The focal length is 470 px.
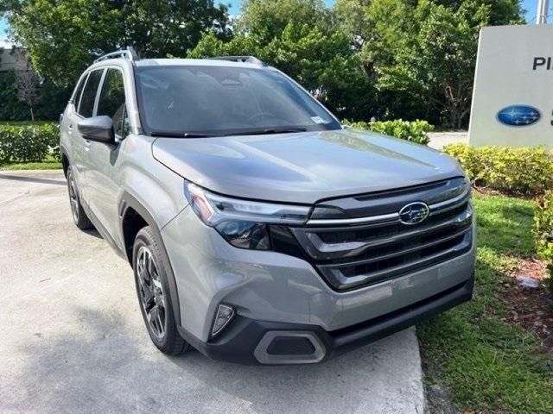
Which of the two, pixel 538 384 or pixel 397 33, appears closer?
pixel 538 384

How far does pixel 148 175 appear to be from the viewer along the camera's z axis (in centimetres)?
266

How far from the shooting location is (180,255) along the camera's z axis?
2.31 metres

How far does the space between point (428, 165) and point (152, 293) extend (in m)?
1.79

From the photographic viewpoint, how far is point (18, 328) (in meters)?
3.28

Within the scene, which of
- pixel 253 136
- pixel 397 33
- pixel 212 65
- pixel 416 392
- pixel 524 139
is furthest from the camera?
pixel 397 33

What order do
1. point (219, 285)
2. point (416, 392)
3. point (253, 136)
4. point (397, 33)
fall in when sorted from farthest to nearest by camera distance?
point (397, 33) > point (253, 136) > point (416, 392) > point (219, 285)

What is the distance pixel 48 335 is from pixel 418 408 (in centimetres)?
239

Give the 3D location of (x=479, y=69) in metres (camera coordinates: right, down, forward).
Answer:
(3.10, -2.11, 7.19)

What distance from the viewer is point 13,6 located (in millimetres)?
28828

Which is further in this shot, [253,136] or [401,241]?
[253,136]

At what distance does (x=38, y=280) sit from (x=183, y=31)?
87.5 feet

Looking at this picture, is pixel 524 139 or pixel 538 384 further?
pixel 524 139

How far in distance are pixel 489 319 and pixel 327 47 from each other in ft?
70.2

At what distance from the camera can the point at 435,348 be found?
9.57 ft

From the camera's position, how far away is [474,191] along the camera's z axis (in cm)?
660

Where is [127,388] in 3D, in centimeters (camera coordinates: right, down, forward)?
(-82, 101, 260)

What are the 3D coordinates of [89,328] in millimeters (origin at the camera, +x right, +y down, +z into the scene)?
(-1289, 837, 3244)

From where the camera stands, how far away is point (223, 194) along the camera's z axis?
2.17m

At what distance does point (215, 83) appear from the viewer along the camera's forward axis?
11.7 ft

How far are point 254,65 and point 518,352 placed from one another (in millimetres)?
3008

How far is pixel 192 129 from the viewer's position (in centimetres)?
302

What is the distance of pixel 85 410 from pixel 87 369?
369mm
